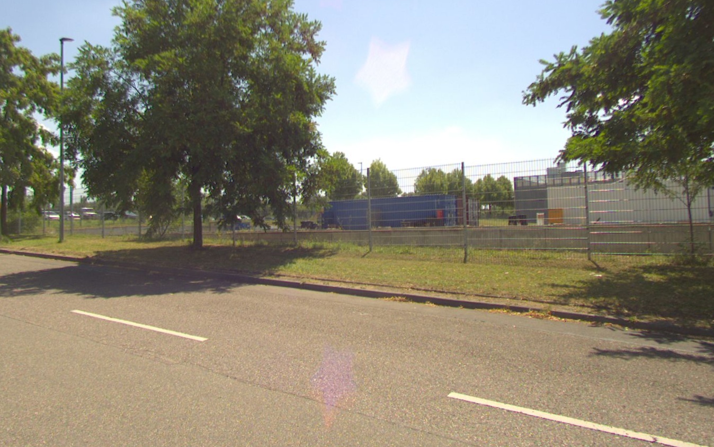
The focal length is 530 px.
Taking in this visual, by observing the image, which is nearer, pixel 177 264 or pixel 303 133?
pixel 177 264

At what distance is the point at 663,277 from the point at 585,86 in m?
3.27

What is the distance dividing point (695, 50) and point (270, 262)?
28.5ft

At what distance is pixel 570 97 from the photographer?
32.0ft

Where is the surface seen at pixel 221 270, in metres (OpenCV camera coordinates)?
(-2.96, 1.00, 11.25)

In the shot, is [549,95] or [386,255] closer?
[549,95]

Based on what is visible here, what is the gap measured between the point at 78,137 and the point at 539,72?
35.8 ft

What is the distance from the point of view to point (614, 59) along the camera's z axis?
7.47m

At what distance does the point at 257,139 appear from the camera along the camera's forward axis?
12771mm

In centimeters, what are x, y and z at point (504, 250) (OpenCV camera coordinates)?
(329, 58, 1246)

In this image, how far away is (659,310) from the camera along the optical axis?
278 inches

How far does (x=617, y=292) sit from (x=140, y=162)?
9617 millimetres

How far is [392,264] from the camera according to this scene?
37.1 feet

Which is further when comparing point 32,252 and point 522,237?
point 32,252

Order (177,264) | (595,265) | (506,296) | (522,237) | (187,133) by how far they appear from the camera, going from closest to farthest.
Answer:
(506,296), (595,265), (187,133), (177,264), (522,237)

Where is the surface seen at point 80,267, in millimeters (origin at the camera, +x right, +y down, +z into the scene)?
(-6922, 1087, 12592)

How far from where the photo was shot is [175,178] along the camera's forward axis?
43.7 ft

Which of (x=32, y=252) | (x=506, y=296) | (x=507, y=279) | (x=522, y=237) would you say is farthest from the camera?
(x=32, y=252)

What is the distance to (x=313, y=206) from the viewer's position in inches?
590

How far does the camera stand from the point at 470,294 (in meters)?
8.38

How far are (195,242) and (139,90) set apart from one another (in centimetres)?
559

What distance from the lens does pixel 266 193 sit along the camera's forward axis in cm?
1301

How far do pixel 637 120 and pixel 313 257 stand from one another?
7.62 m
